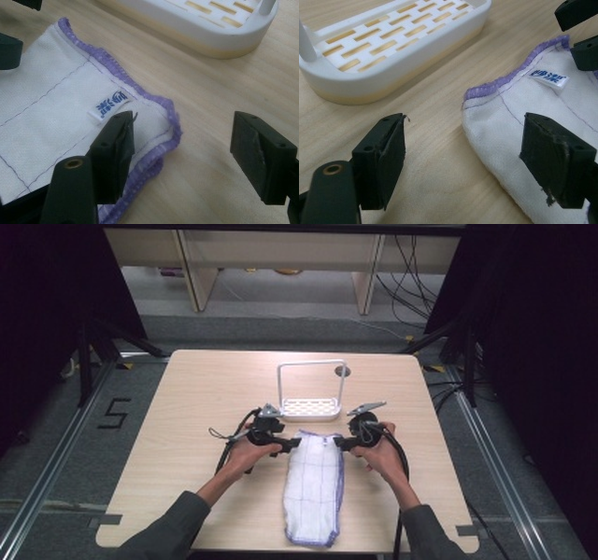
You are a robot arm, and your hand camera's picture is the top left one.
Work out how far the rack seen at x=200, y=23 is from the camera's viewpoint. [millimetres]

It's about 131 mm away.

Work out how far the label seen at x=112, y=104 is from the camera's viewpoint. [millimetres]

It's about 136 mm away.

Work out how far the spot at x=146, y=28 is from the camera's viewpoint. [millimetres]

It's about 167 mm away.

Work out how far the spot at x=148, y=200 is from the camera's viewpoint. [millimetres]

It's about 119 mm away.

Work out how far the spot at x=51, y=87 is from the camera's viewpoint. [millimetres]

It's about 147 mm away.

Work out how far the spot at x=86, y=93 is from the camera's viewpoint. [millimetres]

It's about 142 mm away.

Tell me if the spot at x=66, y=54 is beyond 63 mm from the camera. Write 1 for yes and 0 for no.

1

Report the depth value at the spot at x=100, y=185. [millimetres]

Roughly 70 mm.

